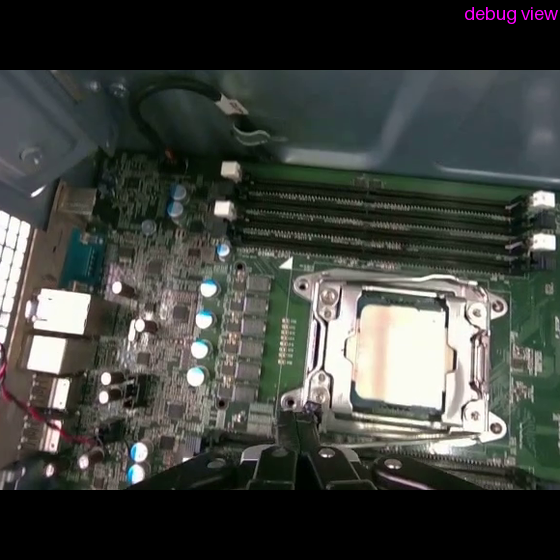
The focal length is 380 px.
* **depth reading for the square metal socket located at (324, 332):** 7.2 inches
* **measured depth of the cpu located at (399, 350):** 6.9 inches
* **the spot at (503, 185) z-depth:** 7.8 inches
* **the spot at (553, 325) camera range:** 7.3 inches
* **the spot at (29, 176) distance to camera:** 5.5 inches
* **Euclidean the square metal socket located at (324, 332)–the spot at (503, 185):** 4.8 inches
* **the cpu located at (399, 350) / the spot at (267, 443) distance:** 2.9 inches
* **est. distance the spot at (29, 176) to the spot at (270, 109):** 3.9 inches
